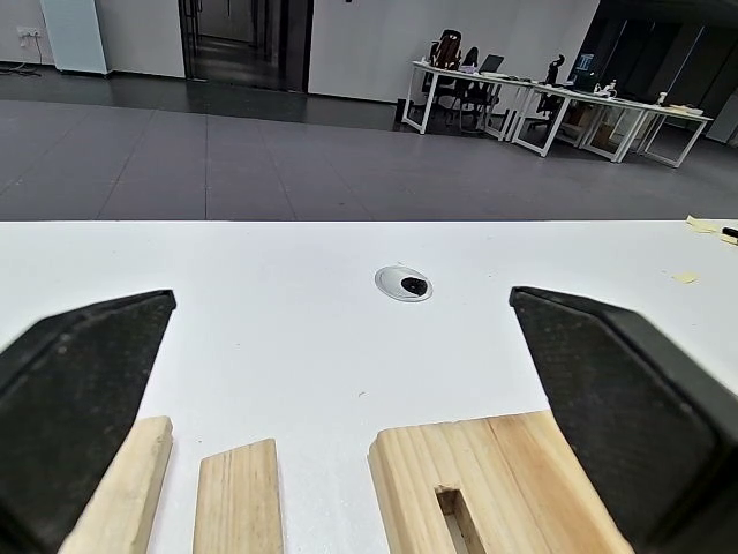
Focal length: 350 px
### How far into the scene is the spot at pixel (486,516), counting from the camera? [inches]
6.6 inches.

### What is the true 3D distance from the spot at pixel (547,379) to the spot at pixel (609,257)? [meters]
0.541 meters.

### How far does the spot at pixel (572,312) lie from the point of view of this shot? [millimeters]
72 millimeters.

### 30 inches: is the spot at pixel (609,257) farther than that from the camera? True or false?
False.

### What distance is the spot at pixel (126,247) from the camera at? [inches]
13.5 inches.

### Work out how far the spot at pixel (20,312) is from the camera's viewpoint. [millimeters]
253 millimeters.

